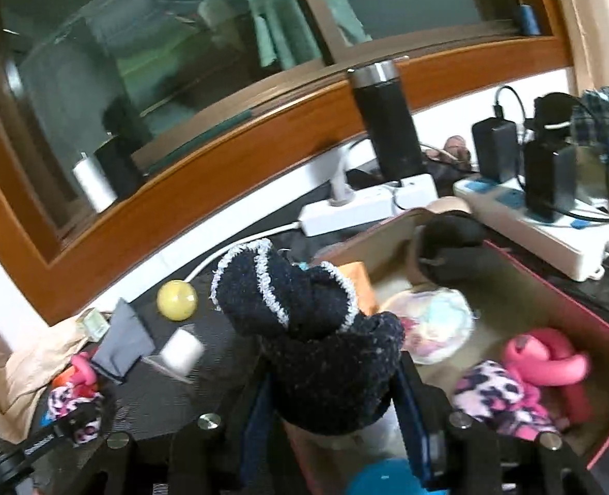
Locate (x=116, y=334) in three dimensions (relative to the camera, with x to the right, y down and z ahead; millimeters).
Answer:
(-242, 103, 342)

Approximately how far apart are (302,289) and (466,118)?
2.385ft

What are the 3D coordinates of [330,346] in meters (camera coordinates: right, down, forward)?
(0.007, 0.029, 0.091)

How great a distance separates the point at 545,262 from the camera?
22.7 cm

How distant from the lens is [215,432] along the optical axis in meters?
0.070

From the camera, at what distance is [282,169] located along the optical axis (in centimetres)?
56.9

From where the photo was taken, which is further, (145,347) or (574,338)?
(145,347)

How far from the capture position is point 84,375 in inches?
12.24

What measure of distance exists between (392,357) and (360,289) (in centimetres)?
14.4

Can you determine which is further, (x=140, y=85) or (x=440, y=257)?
(x=140, y=85)

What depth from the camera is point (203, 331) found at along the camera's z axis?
1.192ft

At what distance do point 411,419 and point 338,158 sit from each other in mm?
562

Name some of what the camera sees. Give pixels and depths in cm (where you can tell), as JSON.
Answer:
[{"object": "crinkly pale packet", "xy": [430, 322], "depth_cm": 18.4}, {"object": "fluffy navy sock", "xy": [319, 335]}, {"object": "glossy pink curved toy", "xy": [551, 358], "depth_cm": 14.3}]

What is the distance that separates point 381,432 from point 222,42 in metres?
0.873

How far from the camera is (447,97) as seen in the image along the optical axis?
599mm

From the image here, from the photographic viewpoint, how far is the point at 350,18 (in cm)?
66.5

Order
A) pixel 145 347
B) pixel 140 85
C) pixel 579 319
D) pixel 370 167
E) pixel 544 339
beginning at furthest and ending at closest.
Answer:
pixel 140 85, pixel 370 167, pixel 145 347, pixel 544 339, pixel 579 319

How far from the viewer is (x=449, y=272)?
0.183m
